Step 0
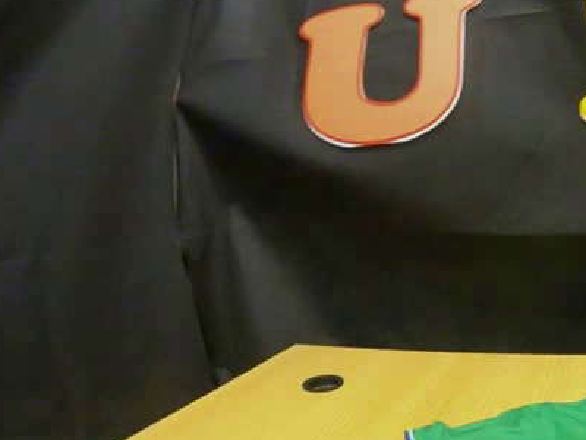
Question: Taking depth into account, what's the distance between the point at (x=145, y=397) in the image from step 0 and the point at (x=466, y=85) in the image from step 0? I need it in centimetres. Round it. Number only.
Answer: 81

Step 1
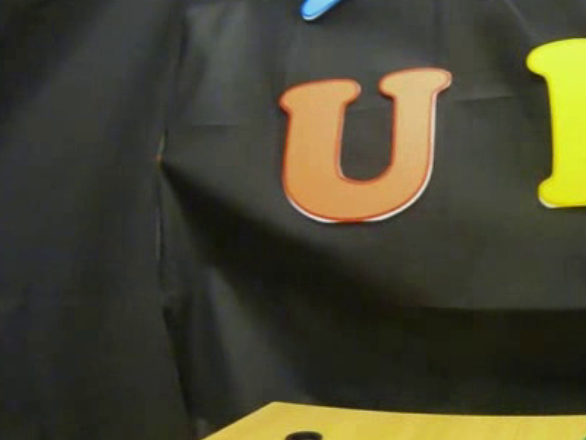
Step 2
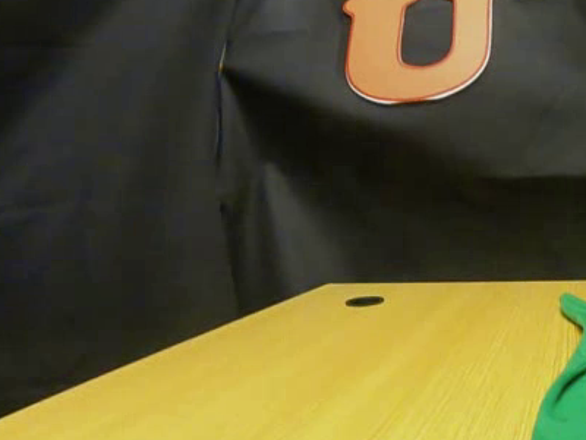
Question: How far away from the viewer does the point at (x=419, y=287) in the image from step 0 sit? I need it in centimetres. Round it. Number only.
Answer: 70

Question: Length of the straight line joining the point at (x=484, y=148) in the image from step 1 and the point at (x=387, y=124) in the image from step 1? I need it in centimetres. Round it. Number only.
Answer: 18

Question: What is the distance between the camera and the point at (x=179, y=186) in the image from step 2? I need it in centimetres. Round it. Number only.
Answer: 90

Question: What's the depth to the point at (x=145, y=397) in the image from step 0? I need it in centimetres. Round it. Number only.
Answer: 81

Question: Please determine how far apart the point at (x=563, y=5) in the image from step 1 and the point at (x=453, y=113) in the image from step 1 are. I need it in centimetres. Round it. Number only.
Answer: 27

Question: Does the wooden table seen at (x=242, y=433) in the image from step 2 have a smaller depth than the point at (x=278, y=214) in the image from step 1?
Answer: yes

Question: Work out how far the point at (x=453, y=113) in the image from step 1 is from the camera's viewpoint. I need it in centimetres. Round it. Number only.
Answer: 69

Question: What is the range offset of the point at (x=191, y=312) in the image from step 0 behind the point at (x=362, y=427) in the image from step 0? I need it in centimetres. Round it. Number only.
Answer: 44

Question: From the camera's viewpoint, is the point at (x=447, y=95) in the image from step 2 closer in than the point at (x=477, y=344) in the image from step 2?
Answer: no

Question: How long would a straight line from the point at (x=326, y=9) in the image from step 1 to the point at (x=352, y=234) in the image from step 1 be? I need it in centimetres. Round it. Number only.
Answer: 52

